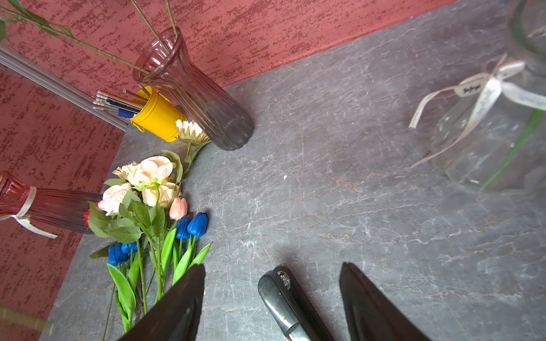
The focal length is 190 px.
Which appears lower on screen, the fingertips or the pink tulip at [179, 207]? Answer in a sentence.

In the image, the fingertips appear lower than the pink tulip at [179, 207].

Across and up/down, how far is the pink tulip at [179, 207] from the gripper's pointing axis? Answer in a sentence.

It's 19.7 cm to the left and 17.0 cm down in the gripper's frame.

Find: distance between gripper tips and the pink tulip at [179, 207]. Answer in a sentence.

The gap from the gripper tips to the pink tulip at [179, 207] is around 37.3 cm.

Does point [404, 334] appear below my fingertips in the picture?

Yes.

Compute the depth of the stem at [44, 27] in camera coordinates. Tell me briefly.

The depth of the stem at [44, 27] is 24.5 cm.

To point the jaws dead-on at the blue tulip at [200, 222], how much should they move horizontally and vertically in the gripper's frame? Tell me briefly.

Go 13.9 cm to the left and 17.0 cm down.

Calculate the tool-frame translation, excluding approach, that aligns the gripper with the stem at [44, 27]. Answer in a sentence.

The gripper should go 29.1 cm to the left and 12.7 cm up.

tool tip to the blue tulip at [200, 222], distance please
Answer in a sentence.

The separation between the fingertips and the blue tulip at [200, 222] measures 31.6 cm.

